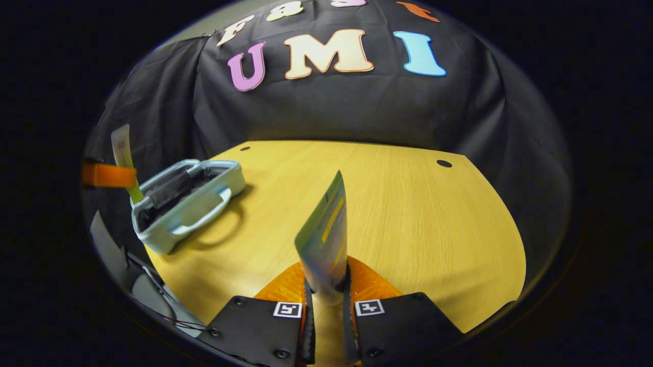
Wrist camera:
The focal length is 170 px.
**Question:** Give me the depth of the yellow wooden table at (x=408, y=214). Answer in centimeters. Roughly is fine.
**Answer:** The yellow wooden table at (x=408, y=214) sits about 29 centimeters away.

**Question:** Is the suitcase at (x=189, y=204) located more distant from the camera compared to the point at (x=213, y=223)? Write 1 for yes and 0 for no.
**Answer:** 0

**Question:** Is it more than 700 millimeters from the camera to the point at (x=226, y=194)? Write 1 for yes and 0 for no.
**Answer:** 0

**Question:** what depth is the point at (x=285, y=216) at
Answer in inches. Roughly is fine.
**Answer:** Looks like 12 inches.

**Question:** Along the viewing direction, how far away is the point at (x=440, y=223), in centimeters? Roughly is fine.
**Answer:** 26 centimeters, roughly.

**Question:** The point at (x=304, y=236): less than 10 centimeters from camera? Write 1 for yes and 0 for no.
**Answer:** 1

